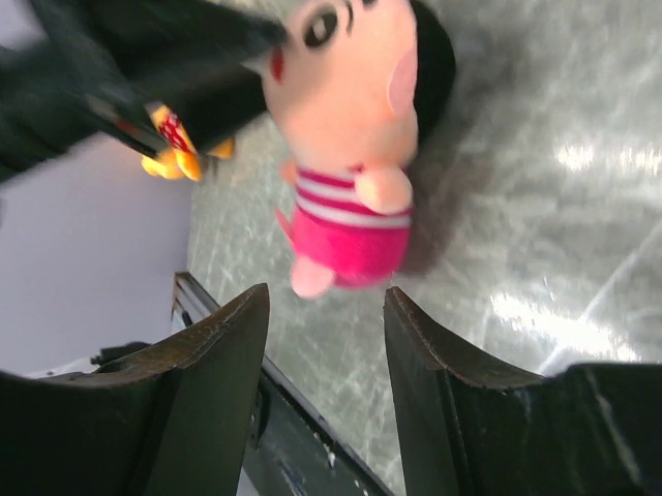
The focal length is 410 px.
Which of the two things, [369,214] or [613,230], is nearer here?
[613,230]

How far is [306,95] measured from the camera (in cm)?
20.8

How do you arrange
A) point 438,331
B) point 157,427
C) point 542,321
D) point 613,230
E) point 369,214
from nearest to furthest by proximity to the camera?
point 157,427, point 438,331, point 613,230, point 542,321, point 369,214

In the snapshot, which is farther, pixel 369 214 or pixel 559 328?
pixel 369 214

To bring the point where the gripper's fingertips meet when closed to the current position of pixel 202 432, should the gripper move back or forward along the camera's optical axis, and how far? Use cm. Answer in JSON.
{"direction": "back", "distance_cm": 6.8}

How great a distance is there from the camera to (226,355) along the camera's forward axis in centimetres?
9.6

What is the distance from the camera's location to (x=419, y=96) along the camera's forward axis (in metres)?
0.236

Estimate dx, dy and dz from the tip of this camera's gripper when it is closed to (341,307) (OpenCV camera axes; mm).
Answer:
(8, 31, 179)

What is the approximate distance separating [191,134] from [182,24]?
0.087 m

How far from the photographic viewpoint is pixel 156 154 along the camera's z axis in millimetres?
234

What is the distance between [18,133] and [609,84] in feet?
0.903

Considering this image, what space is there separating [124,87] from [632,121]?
0.210 metres

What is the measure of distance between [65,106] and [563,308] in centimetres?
25.7

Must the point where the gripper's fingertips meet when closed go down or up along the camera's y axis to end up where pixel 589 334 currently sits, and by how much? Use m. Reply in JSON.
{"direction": "down", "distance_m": 0.020}

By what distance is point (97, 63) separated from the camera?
165mm

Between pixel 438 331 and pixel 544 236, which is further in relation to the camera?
pixel 544 236

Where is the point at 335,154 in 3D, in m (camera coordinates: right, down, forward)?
(-0.002, -0.048, 0.213)

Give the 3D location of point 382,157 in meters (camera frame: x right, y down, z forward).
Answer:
(0.022, -0.045, 0.208)

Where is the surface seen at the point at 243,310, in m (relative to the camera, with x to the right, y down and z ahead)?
(-0.027, 0.019, 0.116)

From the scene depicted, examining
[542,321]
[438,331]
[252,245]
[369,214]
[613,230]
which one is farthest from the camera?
[252,245]

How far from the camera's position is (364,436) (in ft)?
0.992

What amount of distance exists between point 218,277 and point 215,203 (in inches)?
4.23

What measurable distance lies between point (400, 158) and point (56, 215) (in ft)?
1.988

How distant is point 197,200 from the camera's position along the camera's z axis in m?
0.659

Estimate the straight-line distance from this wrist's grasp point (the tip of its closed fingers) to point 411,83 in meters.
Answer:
0.111

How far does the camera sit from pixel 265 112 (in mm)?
262

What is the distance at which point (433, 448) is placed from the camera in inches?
2.74
